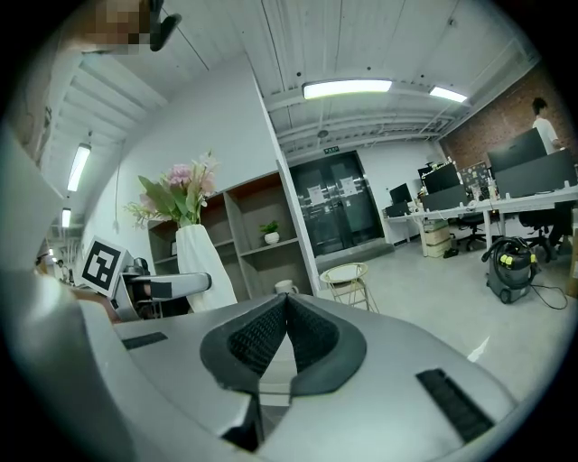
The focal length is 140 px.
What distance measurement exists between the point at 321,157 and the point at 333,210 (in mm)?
1435

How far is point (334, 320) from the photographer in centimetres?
6.3

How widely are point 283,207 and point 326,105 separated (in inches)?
93.94

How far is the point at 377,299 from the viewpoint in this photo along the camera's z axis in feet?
4.66

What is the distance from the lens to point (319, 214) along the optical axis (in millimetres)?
3291

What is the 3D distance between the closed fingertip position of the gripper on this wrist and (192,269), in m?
0.14

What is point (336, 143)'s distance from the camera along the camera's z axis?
2953 millimetres

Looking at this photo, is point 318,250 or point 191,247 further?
point 318,250

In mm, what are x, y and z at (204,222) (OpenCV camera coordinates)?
(-483, -35, 720)

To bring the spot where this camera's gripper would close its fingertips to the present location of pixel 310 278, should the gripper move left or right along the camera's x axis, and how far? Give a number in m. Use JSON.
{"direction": "right", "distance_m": 0.094}

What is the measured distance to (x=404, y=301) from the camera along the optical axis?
1.15 m

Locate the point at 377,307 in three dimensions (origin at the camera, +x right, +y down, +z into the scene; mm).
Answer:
(1039, 912, 1277)

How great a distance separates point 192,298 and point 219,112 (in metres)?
1.18

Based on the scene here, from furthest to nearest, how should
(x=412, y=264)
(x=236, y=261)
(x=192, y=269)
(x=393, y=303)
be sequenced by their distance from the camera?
(x=412, y=264), (x=393, y=303), (x=236, y=261), (x=192, y=269)

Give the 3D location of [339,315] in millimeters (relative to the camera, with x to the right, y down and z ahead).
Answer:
(29, 50, 68)

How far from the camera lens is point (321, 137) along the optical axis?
2.28 metres

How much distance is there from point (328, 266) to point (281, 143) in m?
2.85

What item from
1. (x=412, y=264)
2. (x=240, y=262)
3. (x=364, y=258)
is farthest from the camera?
(x=364, y=258)

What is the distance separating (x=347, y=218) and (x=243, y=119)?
10.132 feet

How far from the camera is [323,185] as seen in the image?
3.28 meters

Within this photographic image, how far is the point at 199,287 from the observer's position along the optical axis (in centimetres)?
15.1

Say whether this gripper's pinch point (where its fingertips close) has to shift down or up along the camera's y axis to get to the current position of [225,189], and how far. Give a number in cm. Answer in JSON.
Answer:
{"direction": "up", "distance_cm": 22.4}

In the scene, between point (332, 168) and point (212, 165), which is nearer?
point (212, 165)

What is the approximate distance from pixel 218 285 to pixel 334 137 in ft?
12.26

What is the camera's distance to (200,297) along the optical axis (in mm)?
160

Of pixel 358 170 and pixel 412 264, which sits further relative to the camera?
pixel 358 170

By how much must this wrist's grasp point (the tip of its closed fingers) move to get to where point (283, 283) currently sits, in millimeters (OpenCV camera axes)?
(-15, 206, 502)
